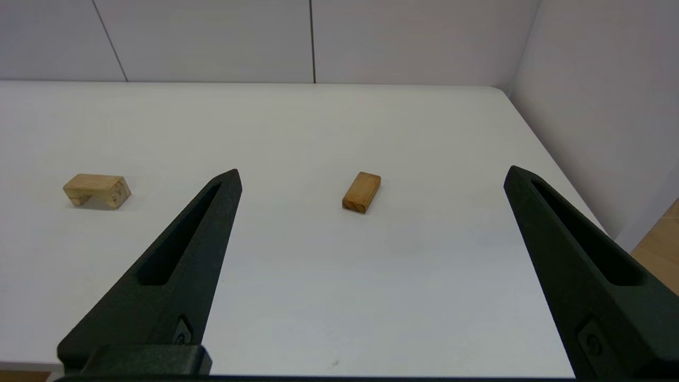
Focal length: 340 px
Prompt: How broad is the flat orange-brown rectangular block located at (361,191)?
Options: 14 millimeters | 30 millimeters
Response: 30 millimeters

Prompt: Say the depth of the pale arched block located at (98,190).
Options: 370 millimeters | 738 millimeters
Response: 370 millimeters

